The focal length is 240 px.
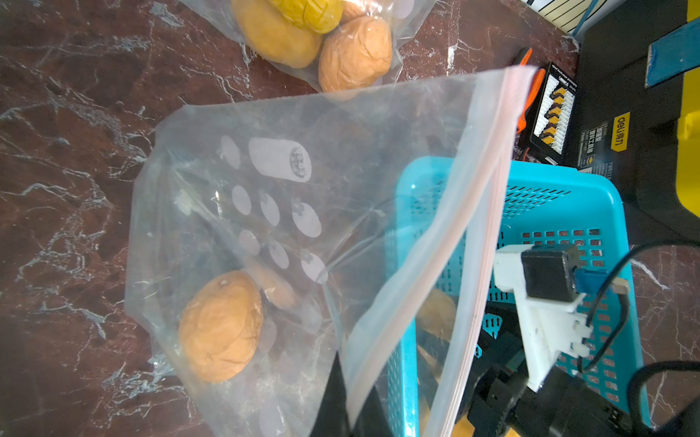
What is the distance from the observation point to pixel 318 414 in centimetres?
6.4

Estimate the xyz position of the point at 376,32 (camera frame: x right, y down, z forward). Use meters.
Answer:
(0.025, -0.158, 0.222)

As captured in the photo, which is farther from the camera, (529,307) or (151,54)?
(151,54)

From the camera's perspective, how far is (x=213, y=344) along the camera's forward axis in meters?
0.176

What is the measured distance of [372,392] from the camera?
7.1cm

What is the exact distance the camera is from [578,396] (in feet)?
0.558

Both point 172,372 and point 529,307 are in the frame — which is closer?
point 529,307

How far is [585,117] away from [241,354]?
0.536 metres

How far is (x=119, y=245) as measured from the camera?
0.221m

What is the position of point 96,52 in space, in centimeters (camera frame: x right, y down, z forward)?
(-23.9, -14.7, 23.1)

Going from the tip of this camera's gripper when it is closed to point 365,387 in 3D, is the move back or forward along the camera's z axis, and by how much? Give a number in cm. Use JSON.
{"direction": "back", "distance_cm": 2.4}

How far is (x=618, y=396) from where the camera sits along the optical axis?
0.247 m

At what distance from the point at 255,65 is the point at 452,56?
27.1 centimetres

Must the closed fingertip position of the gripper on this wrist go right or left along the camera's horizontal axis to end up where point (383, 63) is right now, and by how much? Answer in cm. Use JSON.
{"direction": "right", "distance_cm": 3.4}

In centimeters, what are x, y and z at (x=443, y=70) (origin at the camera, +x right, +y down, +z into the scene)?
(13.3, -19.4, 34.4)

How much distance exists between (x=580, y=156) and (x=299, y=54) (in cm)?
41.0

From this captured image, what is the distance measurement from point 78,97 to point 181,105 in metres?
0.081

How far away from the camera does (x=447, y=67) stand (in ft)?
1.138

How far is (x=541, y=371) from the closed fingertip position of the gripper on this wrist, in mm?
170

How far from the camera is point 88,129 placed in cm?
22.3

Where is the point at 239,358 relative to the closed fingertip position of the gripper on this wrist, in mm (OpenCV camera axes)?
(-82, 48, 88)

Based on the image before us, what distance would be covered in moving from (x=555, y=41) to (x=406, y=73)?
31.2cm

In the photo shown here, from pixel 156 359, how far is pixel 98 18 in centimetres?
30.8

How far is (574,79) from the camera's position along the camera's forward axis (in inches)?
16.64

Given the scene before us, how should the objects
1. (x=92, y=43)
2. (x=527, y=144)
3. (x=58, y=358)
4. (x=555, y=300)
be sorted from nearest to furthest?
(x=555, y=300) → (x=58, y=358) → (x=92, y=43) → (x=527, y=144)

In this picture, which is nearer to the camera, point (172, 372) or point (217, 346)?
point (217, 346)

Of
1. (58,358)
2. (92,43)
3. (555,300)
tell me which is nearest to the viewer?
(555,300)
